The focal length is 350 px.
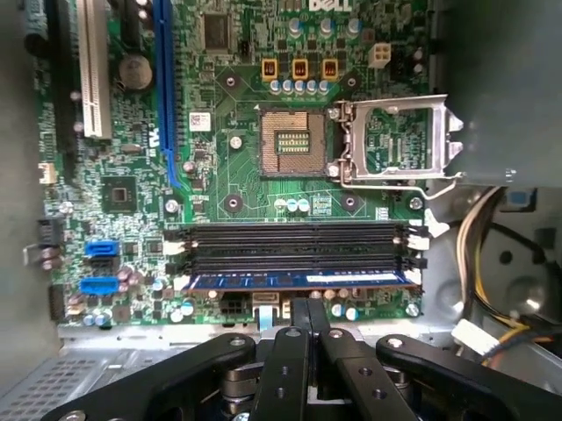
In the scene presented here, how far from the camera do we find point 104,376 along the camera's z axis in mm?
204

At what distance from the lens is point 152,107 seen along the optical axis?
21.4cm

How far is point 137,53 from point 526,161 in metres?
0.215

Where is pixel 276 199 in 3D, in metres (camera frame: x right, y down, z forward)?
(-0.004, -0.010, 0.223)

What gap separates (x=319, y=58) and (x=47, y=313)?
0.238 metres

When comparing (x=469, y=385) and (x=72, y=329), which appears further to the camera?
(x=72, y=329)

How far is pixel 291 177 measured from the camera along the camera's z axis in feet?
0.728

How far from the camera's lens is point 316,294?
0.217 metres

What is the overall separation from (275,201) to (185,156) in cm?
6.3

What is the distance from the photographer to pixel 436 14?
0.714ft

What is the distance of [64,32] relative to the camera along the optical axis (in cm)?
20.2

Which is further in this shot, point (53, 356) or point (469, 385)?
point (53, 356)

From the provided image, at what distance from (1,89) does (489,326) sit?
333 millimetres

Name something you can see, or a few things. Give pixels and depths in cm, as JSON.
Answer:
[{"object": "motherboard", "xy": [238, 175], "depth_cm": 22.1}]

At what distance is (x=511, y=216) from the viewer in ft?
0.787

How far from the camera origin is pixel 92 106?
0.199 metres

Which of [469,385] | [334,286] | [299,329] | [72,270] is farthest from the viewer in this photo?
[72,270]

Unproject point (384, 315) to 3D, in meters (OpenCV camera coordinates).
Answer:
(0.070, 0.069, 0.235)
